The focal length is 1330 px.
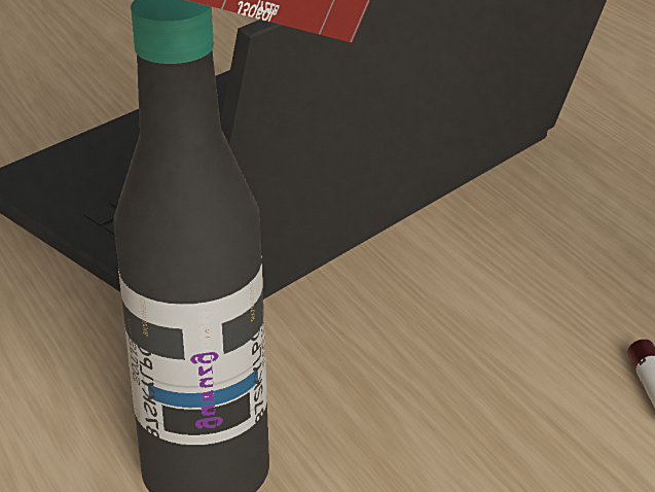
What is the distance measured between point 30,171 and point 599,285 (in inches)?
13.94

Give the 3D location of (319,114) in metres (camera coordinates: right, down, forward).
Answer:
(-0.004, -0.064, 0.648)

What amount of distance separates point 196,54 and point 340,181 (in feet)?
0.737

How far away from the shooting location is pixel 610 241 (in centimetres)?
78.1

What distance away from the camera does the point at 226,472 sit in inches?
23.23

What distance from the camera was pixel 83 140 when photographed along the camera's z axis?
862 millimetres

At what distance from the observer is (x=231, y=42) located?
3.322 ft

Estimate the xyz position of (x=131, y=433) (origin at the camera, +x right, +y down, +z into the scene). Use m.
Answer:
(-0.095, 0.091, 0.643)

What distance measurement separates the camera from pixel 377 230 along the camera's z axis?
2.573 feet

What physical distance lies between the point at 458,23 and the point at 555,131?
0.732ft

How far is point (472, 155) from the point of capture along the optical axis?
2.674 ft

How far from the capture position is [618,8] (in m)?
1.061

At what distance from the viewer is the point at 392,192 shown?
765 mm

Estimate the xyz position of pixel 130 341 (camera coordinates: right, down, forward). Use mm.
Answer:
(-84, 40, 565)

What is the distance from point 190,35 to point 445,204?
1.158 feet

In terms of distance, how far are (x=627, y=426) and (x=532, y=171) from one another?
0.803ft

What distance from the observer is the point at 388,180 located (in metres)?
0.751

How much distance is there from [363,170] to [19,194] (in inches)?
8.80
